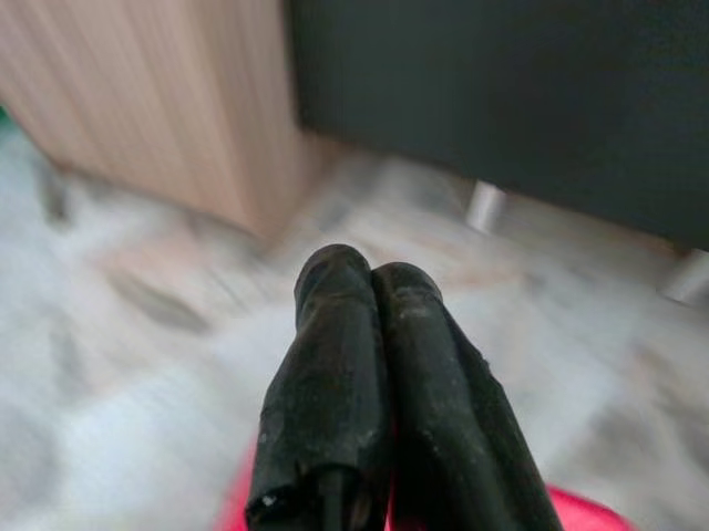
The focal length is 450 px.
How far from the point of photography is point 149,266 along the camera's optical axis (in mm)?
923

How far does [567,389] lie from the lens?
31.08 inches

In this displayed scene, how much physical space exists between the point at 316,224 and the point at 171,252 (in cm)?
31.2

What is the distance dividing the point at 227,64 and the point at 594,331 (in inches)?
30.82

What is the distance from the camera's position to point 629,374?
0.804m

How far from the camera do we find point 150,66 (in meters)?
0.629

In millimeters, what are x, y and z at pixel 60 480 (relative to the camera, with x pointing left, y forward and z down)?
(450, 693, 342)

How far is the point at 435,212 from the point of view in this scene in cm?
100.6

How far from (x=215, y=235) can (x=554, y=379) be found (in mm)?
735

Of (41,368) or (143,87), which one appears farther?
(41,368)

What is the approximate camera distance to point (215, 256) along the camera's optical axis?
3.080 ft

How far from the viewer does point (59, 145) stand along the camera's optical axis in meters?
0.932

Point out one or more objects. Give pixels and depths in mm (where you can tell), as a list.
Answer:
- black bench [499, 100]
- wooden cabinet [145, 100]: 693 mm

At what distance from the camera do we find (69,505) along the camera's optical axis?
0.673 metres

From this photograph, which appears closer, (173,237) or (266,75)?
(266,75)

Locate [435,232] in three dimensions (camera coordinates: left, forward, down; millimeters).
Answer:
(-184, 969, -60)

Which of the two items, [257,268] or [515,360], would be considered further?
[257,268]

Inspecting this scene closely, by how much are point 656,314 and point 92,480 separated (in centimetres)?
103.6
